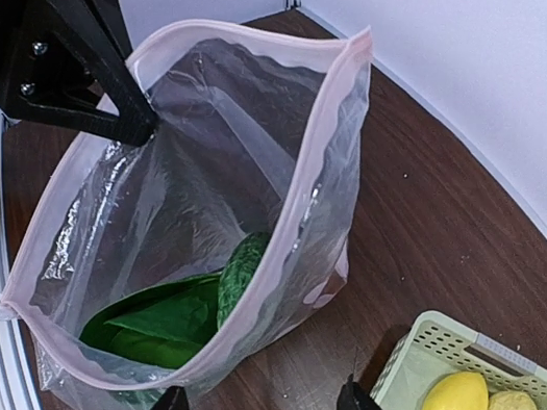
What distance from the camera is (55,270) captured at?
139mm

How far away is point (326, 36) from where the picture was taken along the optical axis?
0.669 metres

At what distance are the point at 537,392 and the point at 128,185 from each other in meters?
0.418

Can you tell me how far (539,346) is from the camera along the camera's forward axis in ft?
1.105

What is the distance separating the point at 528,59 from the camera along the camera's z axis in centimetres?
36.2

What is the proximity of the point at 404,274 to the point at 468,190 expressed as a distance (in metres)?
0.174

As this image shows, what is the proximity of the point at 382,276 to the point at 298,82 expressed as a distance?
0.332 meters

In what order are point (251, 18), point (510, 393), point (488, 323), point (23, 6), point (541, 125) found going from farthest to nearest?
point (251, 18) → point (541, 125) → point (488, 323) → point (510, 393) → point (23, 6)

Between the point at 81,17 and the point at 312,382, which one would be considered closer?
the point at 81,17

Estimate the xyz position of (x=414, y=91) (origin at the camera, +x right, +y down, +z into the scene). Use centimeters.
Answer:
(25.3, -20.4, 57.8)

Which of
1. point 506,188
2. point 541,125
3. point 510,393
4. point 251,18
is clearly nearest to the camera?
point 510,393

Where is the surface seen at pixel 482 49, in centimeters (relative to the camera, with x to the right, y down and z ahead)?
(30.8, -22.8, 42.2)

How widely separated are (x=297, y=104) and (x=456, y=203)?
0.411 meters

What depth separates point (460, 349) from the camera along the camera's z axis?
0.297 m

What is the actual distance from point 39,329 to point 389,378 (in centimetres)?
26.3

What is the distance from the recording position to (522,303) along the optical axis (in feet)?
1.213

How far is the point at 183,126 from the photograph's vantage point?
0.472 ft

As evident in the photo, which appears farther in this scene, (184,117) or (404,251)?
(404,251)

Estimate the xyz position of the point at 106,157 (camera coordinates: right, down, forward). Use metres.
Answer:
(-0.074, -0.022, 0.145)

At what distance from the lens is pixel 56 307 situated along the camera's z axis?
137 millimetres

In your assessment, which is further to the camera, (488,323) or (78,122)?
(488,323)

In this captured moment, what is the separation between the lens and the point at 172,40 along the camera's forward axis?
0.404 ft

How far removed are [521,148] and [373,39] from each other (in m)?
0.348
